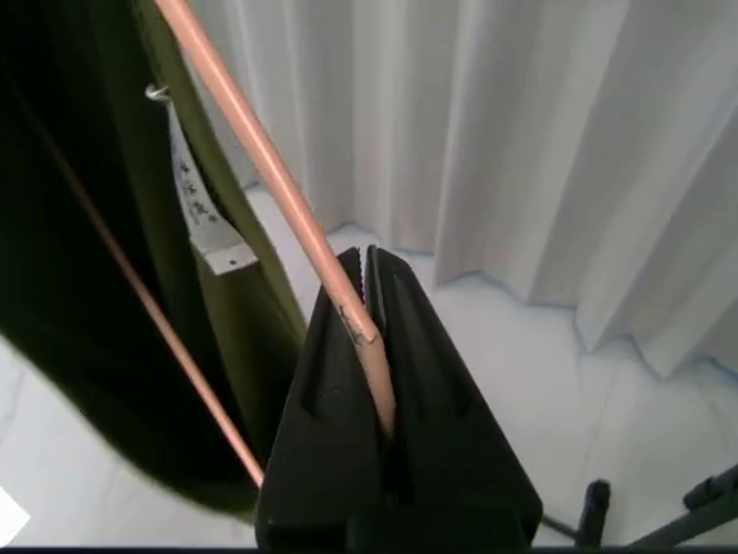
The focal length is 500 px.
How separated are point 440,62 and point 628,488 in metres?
0.986

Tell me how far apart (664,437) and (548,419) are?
0.825 feet

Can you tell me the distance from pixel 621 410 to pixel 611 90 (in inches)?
28.32

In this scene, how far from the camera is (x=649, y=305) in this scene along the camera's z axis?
1.181m

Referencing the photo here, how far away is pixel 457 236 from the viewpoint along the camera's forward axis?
4.401ft

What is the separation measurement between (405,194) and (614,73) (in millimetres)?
591

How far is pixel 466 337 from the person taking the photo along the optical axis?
1330 millimetres

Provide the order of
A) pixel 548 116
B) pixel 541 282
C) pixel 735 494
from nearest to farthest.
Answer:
1. pixel 735 494
2. pixel 548 116
3. pixel 541 282

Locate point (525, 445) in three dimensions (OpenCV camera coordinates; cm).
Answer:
(34.5, 37.6, 114.4)

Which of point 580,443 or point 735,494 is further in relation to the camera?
point 580,443

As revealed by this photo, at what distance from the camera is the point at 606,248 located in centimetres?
119.8

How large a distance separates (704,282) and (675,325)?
0.138 meters

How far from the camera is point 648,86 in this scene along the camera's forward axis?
0.906 m

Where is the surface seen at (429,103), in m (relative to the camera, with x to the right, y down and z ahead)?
(0.137, -0.399, 1.161)

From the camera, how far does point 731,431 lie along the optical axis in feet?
3.888

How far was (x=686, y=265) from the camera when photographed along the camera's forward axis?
1072mm

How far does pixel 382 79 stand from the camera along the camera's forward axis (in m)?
1.186

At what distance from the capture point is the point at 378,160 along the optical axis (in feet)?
4.478

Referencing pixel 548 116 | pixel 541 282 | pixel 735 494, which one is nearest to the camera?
pixel 735 494

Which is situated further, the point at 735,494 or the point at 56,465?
the point at 56,465

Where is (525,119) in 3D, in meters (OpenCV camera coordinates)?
(0.325, -0.332, 1.077)

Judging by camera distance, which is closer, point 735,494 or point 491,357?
point 735,494

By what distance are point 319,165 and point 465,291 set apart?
0.543 m
